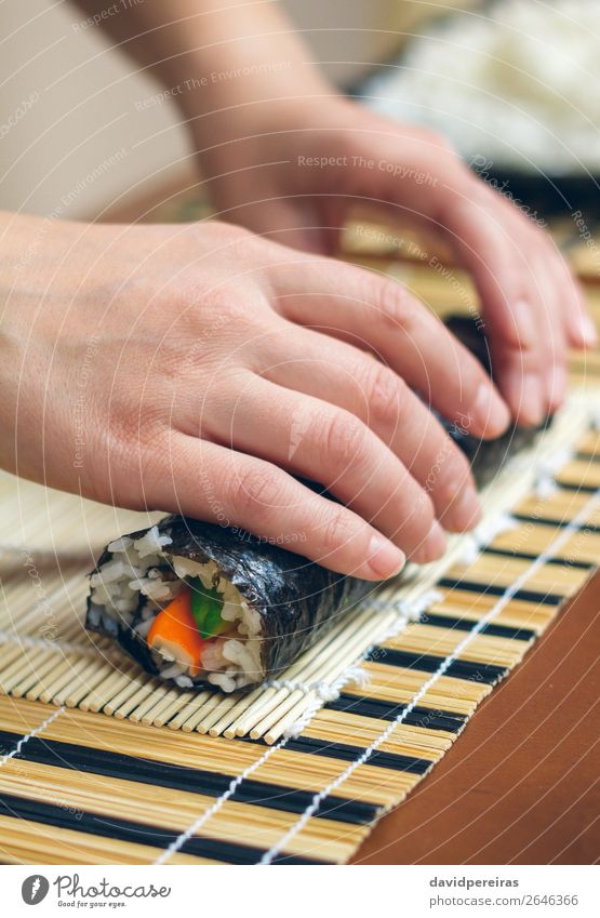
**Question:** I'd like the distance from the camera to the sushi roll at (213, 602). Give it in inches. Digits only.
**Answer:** 15.2

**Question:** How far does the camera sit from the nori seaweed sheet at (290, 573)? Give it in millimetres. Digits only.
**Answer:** 389

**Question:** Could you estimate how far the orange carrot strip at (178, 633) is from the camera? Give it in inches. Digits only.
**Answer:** 15.2

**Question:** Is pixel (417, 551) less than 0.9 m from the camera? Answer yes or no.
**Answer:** Yes.

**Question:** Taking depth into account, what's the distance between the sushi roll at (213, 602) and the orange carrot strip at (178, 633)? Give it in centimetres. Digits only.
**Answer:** 1.2

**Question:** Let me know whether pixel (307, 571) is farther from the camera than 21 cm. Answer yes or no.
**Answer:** Yes.

